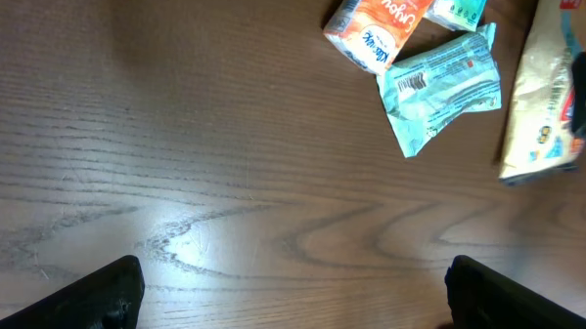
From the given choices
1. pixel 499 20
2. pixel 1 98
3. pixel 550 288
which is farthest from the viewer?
pixel 550 288

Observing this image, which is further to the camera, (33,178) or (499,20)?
(499,20)

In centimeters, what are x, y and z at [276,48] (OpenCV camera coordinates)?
(-1.2, -8.4, 22.9)

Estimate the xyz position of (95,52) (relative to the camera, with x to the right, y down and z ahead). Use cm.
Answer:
(-11.8, -6.7, 18.8)

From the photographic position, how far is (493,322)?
0.07 m

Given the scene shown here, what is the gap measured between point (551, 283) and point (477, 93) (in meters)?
0.48

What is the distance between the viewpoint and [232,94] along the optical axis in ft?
0.75

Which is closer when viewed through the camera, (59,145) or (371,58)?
(59,145)

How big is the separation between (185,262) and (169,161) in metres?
0.09

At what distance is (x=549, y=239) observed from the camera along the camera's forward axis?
49.1 cm

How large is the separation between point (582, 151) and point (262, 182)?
0.47 m

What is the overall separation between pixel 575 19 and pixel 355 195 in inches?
11.15

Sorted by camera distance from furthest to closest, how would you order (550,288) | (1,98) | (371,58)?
(550,288)
(371,58)
(1,98)

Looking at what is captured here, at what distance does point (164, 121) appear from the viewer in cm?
21.6

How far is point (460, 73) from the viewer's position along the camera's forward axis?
0.865 feet

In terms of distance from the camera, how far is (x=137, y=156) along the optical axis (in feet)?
0.71

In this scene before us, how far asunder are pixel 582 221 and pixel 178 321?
2.038ft

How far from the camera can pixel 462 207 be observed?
377mm

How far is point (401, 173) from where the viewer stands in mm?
319

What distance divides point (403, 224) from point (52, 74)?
0.33m

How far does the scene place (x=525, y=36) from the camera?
0.33 metres

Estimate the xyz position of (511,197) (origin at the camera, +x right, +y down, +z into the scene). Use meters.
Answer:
(0.284, 0.043, 0.411)

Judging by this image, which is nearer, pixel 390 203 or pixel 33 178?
pixel 33 178
